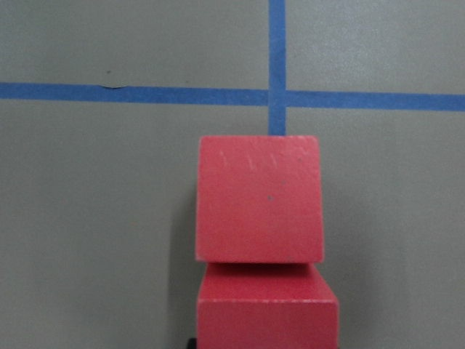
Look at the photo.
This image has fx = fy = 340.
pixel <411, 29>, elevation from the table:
0.0 cm
